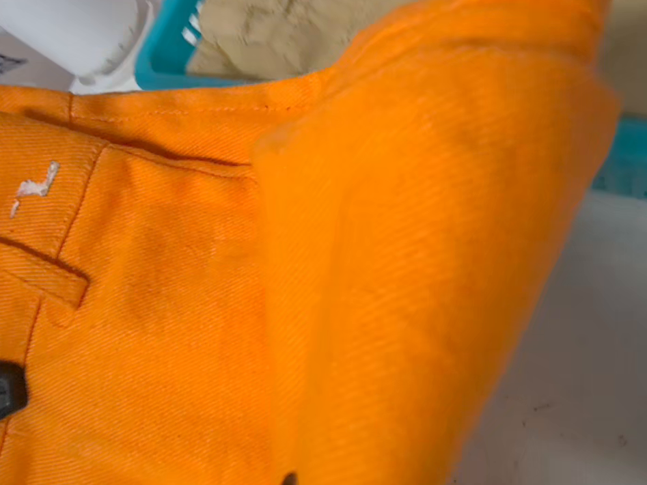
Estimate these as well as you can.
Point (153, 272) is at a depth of 7.1 inches.
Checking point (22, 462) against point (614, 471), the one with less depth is point (22, 462).
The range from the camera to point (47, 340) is 6.9 inches.
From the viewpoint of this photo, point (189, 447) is 6.6 inches away.
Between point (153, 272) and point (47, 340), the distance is 1.8 inches.
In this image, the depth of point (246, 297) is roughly 6.8 inches.
